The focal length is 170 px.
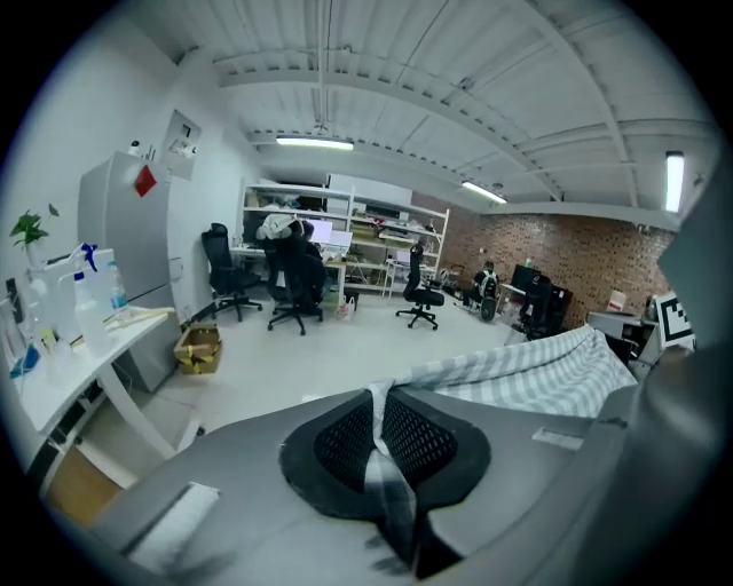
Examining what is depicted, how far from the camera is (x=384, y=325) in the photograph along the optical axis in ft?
7.389

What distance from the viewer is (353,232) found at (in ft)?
9.541

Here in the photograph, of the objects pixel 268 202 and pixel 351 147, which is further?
pixel 268 202

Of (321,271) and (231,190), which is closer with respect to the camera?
(321,271)

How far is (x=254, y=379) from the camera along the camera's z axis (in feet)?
3.583

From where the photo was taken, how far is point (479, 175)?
2713mm

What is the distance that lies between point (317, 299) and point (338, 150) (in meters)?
3.037

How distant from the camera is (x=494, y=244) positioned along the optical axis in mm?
3667

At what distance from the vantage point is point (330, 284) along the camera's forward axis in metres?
2.115

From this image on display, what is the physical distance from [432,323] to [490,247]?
10.173 ft

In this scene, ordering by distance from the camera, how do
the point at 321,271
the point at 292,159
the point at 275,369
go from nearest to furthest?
the point at 275,369 → the point at 321,271 → the point at 292,159

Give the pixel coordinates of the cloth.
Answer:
[538,372]

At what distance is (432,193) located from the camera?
346.4 centimetres

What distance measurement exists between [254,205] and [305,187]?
95.3cm

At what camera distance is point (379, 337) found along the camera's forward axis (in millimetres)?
1959

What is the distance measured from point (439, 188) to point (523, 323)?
324.8cm

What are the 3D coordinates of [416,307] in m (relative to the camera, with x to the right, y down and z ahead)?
(0.784, 0.167, 2.832)

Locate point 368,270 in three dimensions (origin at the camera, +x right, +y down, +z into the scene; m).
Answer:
(-0.026, -0.552, 3.524)
